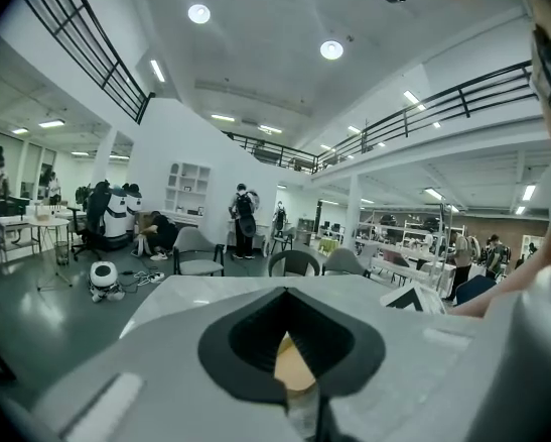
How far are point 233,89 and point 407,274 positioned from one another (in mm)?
7977

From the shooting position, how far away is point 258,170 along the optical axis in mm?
3690

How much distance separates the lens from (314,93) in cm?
437.5

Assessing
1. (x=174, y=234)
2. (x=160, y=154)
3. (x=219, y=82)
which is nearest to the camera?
(x=174, y=234)

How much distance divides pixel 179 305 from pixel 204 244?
1.28 m

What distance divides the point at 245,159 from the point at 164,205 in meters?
2.13

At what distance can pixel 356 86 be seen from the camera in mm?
3143

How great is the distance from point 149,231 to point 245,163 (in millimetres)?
2487

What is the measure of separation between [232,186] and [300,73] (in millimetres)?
4333

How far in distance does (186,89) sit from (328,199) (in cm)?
753.8

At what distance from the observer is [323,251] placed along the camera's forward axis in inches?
202.78

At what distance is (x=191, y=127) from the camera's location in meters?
2.99

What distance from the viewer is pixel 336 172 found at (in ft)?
13.31

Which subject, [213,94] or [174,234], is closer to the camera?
[174,234]

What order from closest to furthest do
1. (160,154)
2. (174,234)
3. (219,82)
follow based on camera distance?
(174,234), (160,154), (219,82)

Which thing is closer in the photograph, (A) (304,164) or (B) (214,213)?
(B) (214,213)

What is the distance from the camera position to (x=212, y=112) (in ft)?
20.60

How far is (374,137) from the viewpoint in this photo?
122.35 inches

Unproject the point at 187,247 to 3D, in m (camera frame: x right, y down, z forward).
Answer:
(-0.908, 0.282, 1.468)

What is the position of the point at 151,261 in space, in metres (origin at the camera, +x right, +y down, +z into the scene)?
(-1.909, 0.644, 1.978)

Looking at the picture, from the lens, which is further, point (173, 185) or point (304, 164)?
point (304, 164)

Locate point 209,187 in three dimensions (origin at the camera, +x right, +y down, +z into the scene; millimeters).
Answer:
(-1497, -746, 3239)

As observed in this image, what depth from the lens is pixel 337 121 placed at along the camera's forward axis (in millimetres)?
4576
